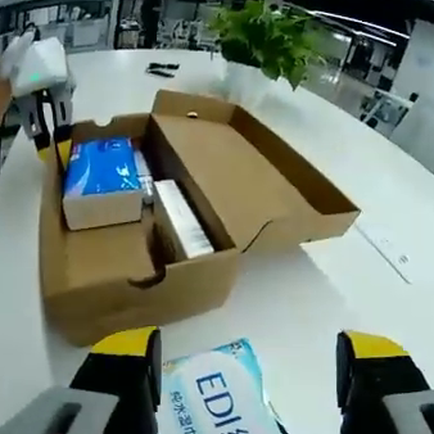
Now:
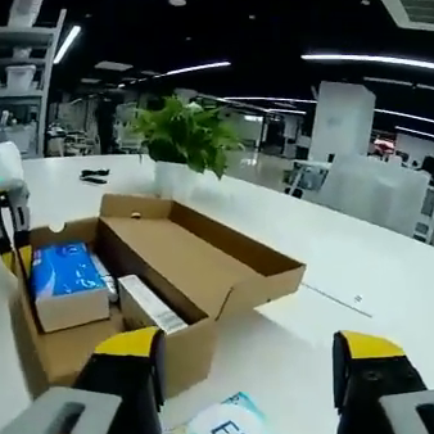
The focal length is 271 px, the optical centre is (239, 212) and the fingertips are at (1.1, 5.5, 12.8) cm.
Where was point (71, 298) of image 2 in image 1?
[102, 198]
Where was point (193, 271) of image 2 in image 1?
[236, 188]
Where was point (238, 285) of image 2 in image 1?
[277, 220]
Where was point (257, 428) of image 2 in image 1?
[245, 389]
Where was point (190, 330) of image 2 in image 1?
[213, 258]
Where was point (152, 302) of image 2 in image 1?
[184, 215]
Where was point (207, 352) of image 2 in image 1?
[226, 282]
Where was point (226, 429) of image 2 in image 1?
[213, 382]
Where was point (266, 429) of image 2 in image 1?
[254, 392]
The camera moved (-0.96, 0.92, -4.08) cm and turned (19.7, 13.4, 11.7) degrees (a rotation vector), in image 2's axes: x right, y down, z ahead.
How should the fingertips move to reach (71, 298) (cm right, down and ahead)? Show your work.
Match in image 1: (102, 198)
Lens distortion: too large to triangulate
Depth ≈ 26.5 cm
Right of the camera ≈ -20.1 cm
Down from the camera ≈ 10.3 cm
From the fingertips = (right, down, depth) − fingertips = (-20.1, 10.3, 26.5) − (1.1, 5.5, 12.8) = (-21.2, 4.8, 13.7) cm
Between the fingers? no
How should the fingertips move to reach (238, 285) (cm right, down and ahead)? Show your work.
Match in image 1: (277, 220)
Lens distortion: small
With the camera's turn undone = (277, 220) rotated by (-19.7, -13.4, -11.7) degrees = (224, 316)
Shift in y = 316 − 285 = 31 px
Pixels from centre = 316 − 212 = 104 px
Depth = (focal length × move down − pixels from centre × move ahead) / shift = (271 × 0.92 − 104 × (-4.08)) / 31 = (249.32 − (-424.32)) / 31 = 673.64 / 31 = 21.7 cm
Right of the camera ≈ -0.1 cm
Down from the camera ≈ 6.1 cm
From the fingertips = (right, down, depth) − fingertips = (-0.1, 6.1, 21.7) − (1.1, 5.5, 12.8) = (-1.2, 0.6, 8.9) cm
Between the fingers? no
